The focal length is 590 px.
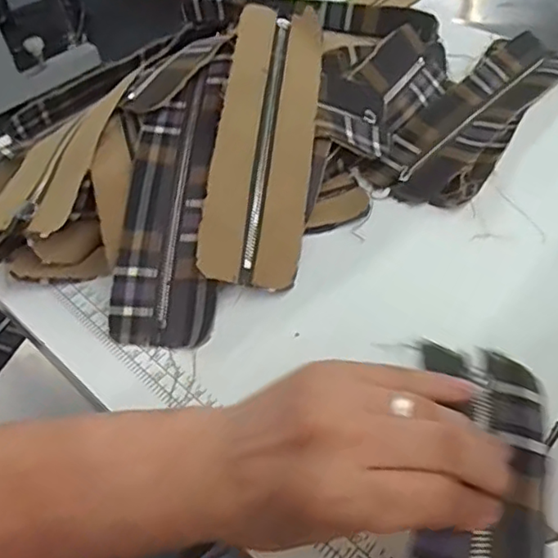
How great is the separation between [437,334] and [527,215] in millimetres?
127

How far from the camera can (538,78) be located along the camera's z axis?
547mm

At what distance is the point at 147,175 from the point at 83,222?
0.177ft

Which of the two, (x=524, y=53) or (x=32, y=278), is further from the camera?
(x=524, y=53)

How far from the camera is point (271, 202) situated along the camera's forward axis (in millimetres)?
406

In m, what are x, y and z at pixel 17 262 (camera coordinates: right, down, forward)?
(-0.181, -0.012, 0.415)

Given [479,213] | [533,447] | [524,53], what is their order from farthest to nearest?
[524,53] → [479,213] → [533,447]

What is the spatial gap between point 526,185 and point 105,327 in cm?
32.6

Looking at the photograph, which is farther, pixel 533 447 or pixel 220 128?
pixel 220 128

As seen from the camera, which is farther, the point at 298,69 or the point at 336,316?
the point at 298,69

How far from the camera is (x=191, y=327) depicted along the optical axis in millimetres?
379

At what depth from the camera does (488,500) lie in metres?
0.24

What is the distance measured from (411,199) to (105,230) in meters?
0.22

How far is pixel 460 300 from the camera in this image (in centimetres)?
38.6

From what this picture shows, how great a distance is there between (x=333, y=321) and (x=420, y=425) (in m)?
0.16

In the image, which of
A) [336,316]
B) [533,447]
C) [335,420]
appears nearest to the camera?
[335,420]

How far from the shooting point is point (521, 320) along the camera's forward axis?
0.37 m

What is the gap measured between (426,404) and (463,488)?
0.04 m

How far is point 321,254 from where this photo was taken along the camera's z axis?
1.353ft

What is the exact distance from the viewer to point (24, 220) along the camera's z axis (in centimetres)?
40.1

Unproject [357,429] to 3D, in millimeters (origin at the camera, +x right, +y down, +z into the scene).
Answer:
(29, 56, 222)

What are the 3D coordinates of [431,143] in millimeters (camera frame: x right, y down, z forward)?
(125, -111, 484)

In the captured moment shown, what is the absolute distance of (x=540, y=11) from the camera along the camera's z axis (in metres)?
1.23
